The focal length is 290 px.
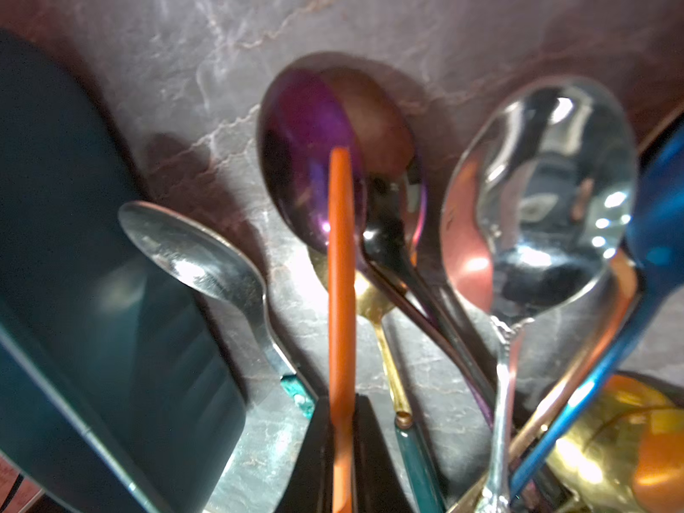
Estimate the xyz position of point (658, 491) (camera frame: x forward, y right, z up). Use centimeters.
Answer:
(9.5, 10.3, -7.2)

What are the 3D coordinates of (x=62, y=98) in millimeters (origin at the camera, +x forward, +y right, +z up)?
(102, -100, 53)

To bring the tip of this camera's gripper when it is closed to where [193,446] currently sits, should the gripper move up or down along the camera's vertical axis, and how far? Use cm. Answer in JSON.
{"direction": "down", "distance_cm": 3.3}

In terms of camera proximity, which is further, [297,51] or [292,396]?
[292,396]

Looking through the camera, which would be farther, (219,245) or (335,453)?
(219,245)

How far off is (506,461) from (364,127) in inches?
5.00

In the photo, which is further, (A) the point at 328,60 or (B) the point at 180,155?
(B) the point at 180,155

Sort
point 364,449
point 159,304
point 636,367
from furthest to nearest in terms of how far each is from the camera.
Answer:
point 159,304 > point 636,367 > point 364,449

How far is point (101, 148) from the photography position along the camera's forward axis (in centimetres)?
11.2

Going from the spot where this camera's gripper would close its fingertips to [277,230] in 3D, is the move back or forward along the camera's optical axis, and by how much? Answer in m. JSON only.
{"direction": "forward", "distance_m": 0.021}

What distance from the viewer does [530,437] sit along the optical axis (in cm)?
10.8

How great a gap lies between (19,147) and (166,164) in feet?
0.14

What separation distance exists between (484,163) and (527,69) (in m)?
0.03

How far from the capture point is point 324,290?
124 mm

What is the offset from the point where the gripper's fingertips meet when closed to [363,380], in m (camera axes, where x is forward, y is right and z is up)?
(0.045, 0.010, -0.007)

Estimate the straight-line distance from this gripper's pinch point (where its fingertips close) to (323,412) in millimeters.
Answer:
14

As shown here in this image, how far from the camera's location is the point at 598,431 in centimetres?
9.9

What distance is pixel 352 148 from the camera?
0.08 metres

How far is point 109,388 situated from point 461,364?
0.417 ft

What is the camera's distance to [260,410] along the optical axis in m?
0.19

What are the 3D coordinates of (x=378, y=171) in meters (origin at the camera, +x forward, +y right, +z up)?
(0.078, 0.010, 0.022)

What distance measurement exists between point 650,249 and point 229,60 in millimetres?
125

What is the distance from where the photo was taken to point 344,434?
0.255 feet

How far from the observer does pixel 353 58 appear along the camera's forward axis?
8.0 centimetres

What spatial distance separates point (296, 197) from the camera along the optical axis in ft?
0.29

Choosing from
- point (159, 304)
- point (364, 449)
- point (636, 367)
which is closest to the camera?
point (364, 449)
